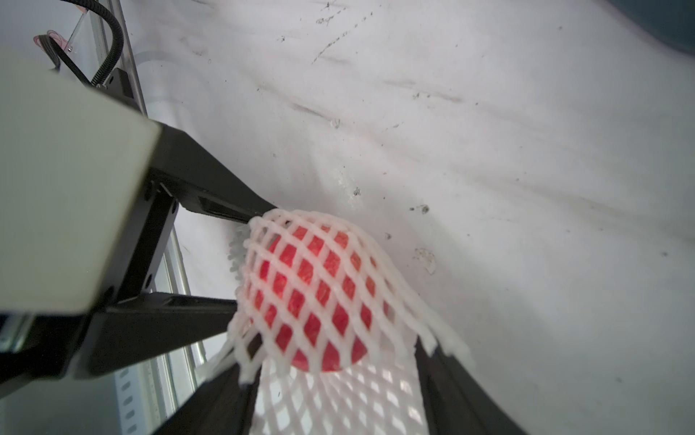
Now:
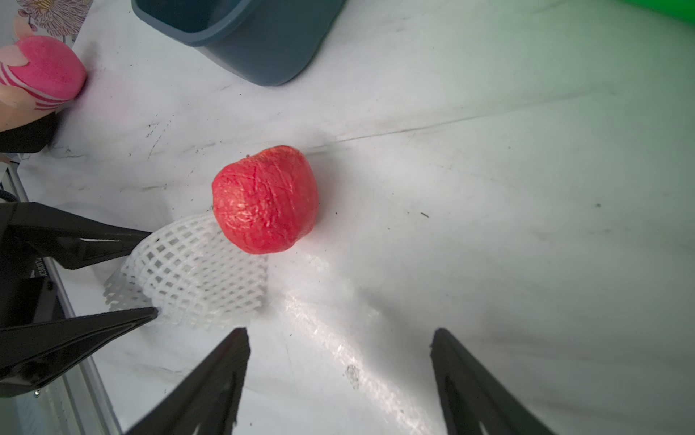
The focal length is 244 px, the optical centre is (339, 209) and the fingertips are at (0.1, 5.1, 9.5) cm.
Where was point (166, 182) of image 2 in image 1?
[340, 117]
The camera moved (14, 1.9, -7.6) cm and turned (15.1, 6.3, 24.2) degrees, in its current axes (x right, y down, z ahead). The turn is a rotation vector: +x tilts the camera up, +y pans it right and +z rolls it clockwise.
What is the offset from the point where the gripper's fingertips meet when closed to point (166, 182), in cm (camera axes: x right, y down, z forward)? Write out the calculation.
Same point in image 1: (340, 117)
Lens distortion: small
Without the rotation = (340, 117) rotated by (-15.1, -6.3, -24.2) degrees = (291, 196)
Disparity in x = 291 − 166 = 125 px
Pixels from centre = 291 − 339 = -48 px
Depth = (focal length × move right − pixels from centre × move ahead) / disparity = (244 × 14 − (-48) × (-7.6)) / 125 = (3416 − 364.8) / 125 = 3051.2 / 125 = 24.4 cm
Right of the camera ≈ -17.3 cm
Down from the camera ≈ -2.5 cm
Offset = (right, down, depth) − fingertips = (-17.3, -2.5, 24.4) − (0.1, 5.1, 9.5) = (-17.4, -7.6, 14.9) cm
Would closing now pinch that exact spot? no
